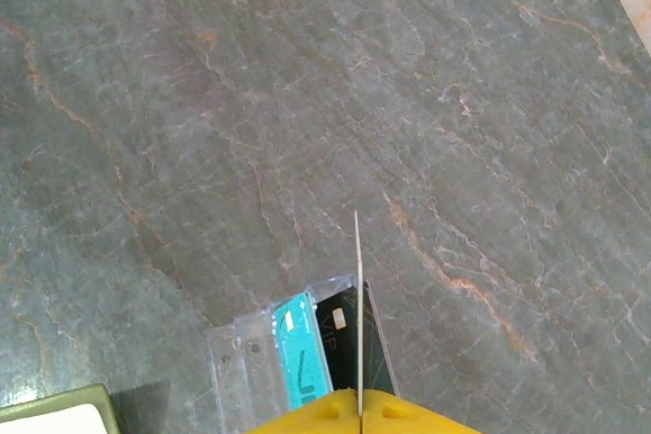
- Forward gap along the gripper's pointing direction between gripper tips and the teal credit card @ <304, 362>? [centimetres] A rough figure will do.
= 13
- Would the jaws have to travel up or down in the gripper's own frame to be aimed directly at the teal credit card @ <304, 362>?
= down
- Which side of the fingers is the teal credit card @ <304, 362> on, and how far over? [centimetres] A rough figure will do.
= left: 3
